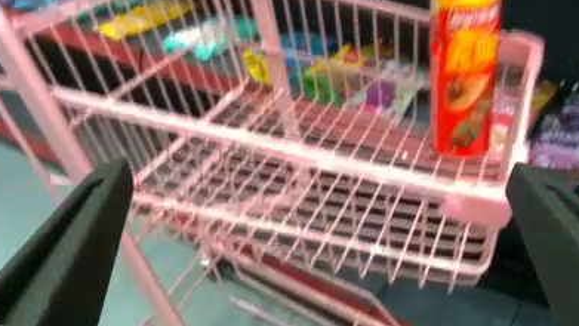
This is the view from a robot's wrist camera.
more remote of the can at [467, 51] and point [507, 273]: point [507, 273]
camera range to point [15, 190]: 155.3 cm
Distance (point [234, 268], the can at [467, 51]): 80.7 cm
